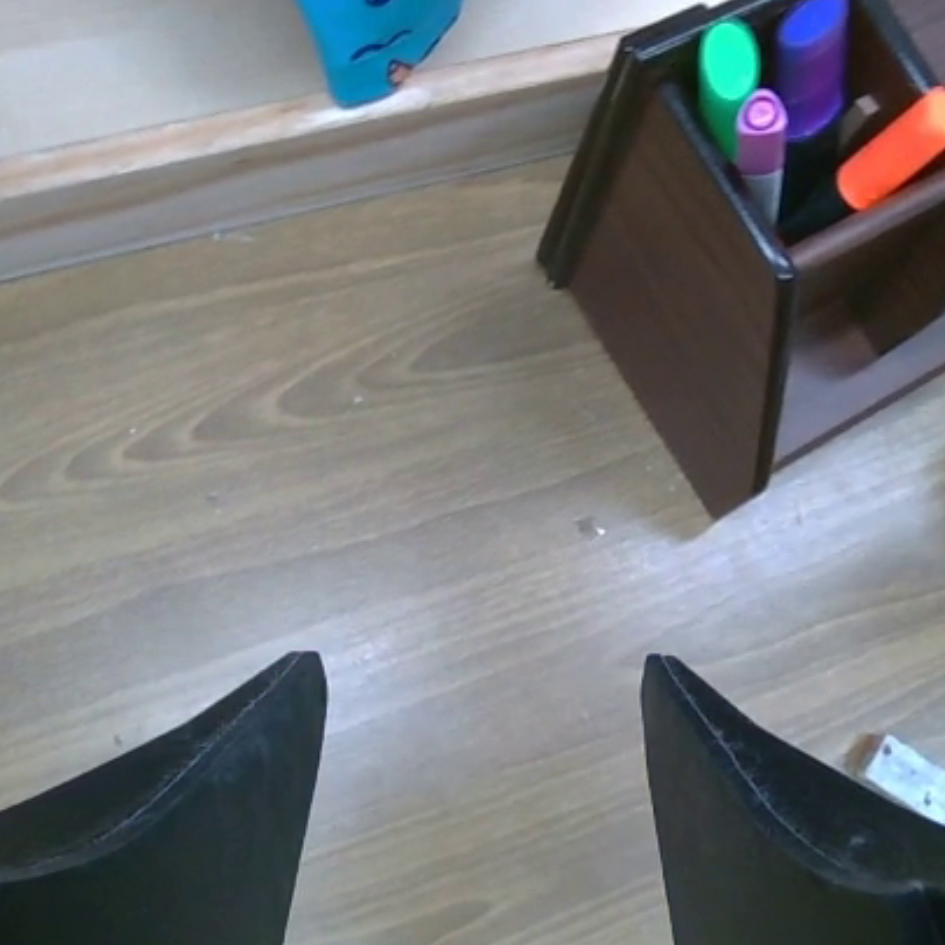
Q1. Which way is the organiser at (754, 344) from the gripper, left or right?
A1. Right, judging by the image.

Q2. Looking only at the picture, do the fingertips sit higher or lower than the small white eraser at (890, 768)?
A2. In the picture, the fingertips appear higher than the small white eraser at (890, 768).

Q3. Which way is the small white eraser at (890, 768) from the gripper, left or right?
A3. Right, judging by the image.

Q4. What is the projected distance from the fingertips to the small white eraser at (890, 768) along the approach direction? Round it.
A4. 0.09 m from the fingertips.

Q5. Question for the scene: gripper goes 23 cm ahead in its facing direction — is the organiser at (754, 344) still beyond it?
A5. no

